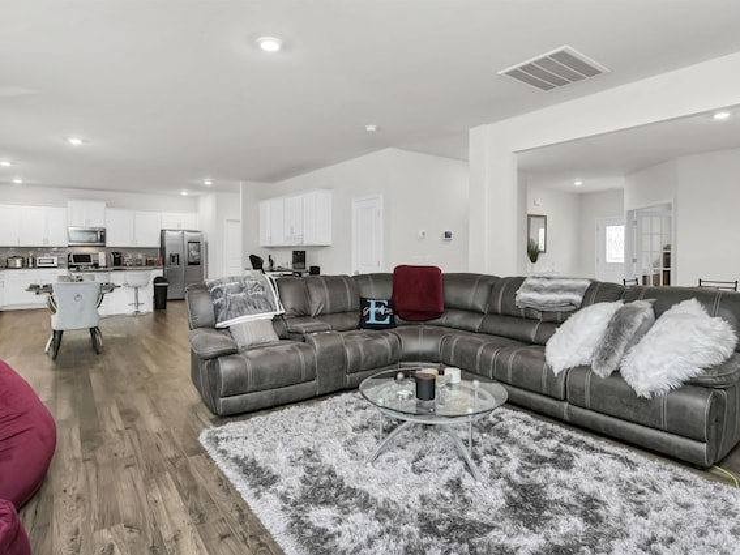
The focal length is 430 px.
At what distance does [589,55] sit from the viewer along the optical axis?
134 inches

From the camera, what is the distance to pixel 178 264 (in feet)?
34.2

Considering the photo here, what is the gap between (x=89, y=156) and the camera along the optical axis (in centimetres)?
645

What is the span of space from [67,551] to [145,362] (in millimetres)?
3310

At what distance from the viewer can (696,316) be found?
8.93ft

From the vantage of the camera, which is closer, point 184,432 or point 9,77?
point 184,432

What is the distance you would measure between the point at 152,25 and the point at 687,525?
410 centimetres

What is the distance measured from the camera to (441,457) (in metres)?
2.54

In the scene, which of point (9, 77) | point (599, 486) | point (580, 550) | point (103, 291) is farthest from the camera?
point (103, 291)

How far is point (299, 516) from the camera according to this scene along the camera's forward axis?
196 cm

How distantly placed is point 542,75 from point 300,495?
3757 mm

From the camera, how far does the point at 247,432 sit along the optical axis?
286cm

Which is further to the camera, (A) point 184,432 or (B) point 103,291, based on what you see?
(B) point 103,291

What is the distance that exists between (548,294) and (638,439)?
1.39m

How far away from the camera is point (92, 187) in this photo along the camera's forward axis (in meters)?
9.60

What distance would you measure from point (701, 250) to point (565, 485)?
20.0 ft

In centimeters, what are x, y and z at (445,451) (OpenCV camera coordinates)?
(46, 106, 262)

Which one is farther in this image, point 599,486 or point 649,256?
point 649,256

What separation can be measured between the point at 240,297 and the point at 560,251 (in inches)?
323

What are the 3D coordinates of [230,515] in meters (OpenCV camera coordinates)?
(-0.67, 1.13, 2.01)

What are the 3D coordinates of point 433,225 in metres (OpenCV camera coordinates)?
(0.96, -0.79, 6.54)

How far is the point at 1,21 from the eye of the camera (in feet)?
8.93

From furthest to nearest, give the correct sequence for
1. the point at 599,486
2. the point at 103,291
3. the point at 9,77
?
1. the point at 103,291
2. the point at 9,77
3. the point at 599,486
